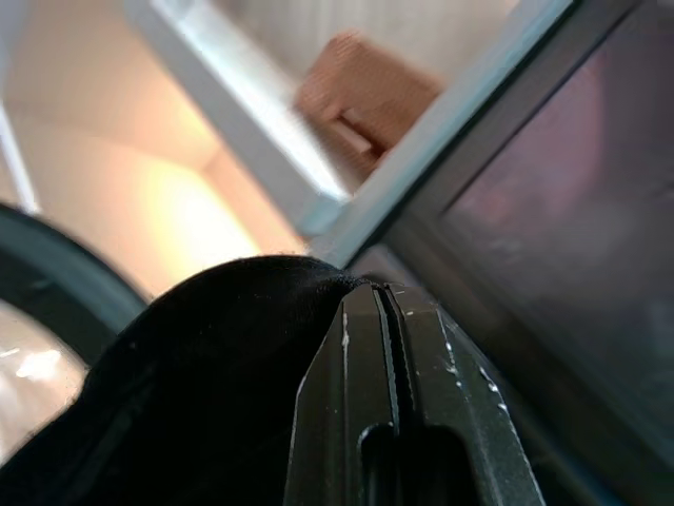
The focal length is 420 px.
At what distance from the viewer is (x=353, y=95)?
1.508 ft

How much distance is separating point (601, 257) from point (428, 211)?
111 millimetres

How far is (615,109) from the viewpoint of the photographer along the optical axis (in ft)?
0.783

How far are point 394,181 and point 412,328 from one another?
22.3 centimetres

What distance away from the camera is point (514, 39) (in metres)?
0.264

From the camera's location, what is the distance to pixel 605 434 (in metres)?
0.225

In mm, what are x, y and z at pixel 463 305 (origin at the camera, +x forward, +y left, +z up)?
(275, -86, -32)

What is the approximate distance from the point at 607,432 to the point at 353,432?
8.98 inches

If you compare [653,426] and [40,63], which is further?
[40,63]

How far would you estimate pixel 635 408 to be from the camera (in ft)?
0.717

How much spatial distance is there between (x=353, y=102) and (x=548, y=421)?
1.187 ft

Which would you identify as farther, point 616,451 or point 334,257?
point 334,257

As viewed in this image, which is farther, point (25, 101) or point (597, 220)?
point (25, 101)

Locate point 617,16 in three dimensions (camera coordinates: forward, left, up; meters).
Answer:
(0.243, -0.169, 0.143)

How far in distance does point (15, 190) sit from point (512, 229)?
655 mm

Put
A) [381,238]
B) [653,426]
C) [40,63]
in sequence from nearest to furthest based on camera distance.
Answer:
[653,426] < [381,238] < [40,63]

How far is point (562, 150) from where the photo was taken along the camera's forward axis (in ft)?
0.825

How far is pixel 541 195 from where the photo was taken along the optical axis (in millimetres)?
255

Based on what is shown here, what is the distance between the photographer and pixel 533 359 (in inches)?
9.77

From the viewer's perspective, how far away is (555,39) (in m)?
0.261

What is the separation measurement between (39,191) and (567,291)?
61.9cm

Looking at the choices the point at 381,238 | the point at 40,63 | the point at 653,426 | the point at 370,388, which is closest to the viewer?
the point at 370,388

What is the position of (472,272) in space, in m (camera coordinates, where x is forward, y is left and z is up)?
(0.274, -0.091, -0.010)
